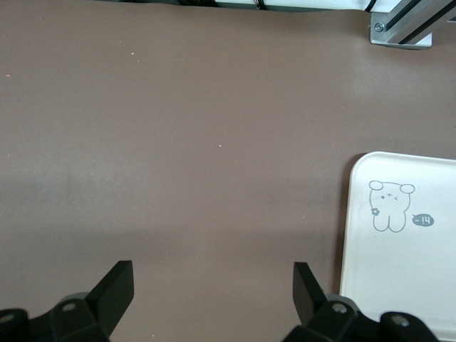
Distance of the tray @ (400, 263) from the gripper fingertips? (in mm)
=> Right now, the tray @ (400, 263) is 290 mm from the gripper tips.
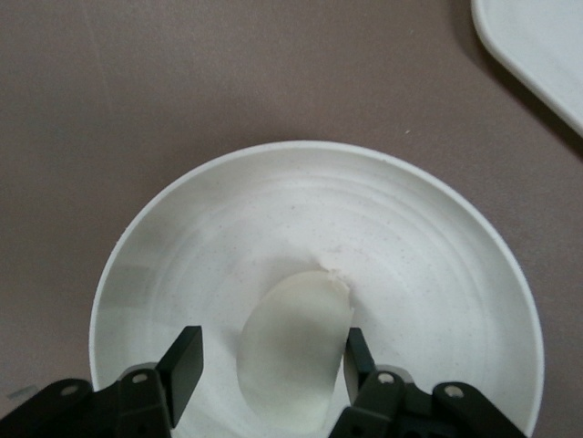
Distance of the plate @ (266, 213) from the gripper fingertips? (in mm)
=> Right now, the plate @ (266, 213) is 66 mm from the gripper tips.
